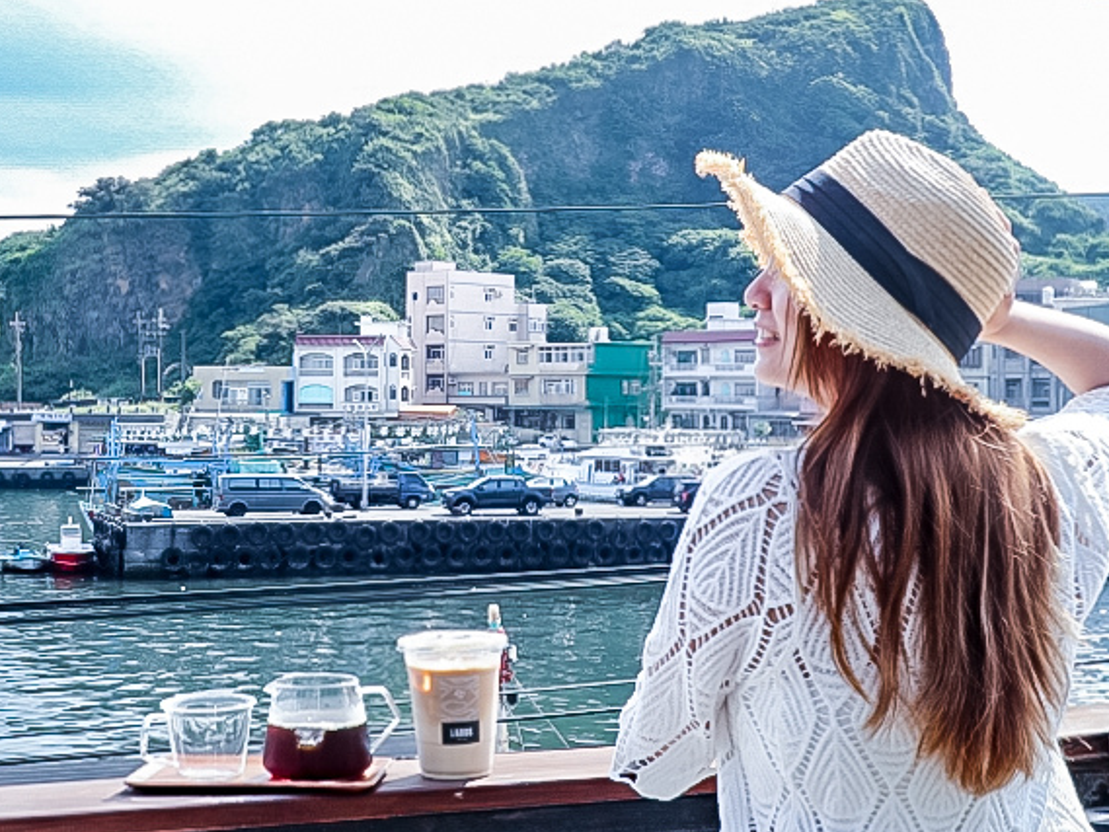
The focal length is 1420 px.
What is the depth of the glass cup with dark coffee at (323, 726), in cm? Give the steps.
Edges: (267, 721), (399, 721)
Physical size ≈ 9.8 cm
Apparent size = 399 − 267 = 132 px
Distance = focal length × physical size / apparent size = 1420 × 9.8 / 132 = 105.4 cm
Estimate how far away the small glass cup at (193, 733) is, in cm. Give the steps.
Edges: (139, 733), (249, 733)
Physical size ≈ 8.3 cm
Apparent size = 249 − 139 = 110 px
Distance = focal length × physical size / apparent size = 1420 × 8.3 / 110 = 107.1 cm
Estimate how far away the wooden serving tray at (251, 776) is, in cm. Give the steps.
Edges: (130, 774), (387, 772)
Physical size ≈ 18.6 cm
Apparent size = √((387 − 130)² + (774 − 772)²) = 257 px
Distance = focal length × physical size / apparent size = 1420 × 18.6 / 257 = 102.8 cm
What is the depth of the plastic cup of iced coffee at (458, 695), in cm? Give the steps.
Edges: (452, 630), (452, 779)
Physical size ≈ 11.1 cm
Apparent size = 779 − 630 = 149 px
Distance = focal length × physical size / apparent size = 1420 × 11.1 / 149 = 105.8 cm
